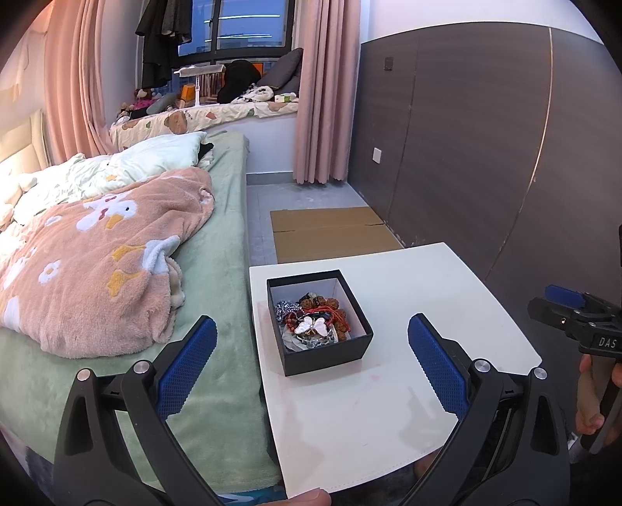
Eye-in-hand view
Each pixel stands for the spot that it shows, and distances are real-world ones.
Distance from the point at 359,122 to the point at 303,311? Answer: Approx. 1.7 meters.
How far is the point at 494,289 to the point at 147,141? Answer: Approx. 1.5 meters.
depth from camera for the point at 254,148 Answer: Approx. 1.7 meters.
